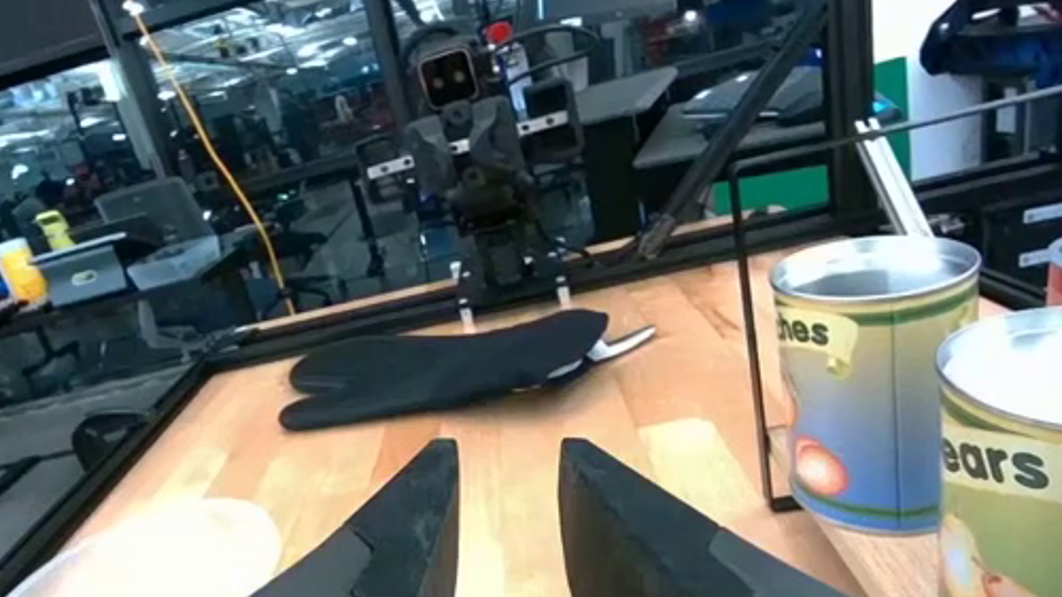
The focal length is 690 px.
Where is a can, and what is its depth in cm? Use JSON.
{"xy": [876, 294], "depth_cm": 23.3}
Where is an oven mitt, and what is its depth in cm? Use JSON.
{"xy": [385, 377], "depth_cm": 62.9}
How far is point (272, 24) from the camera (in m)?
3.27
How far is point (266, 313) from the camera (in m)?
2.86
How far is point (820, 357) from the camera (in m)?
0.25
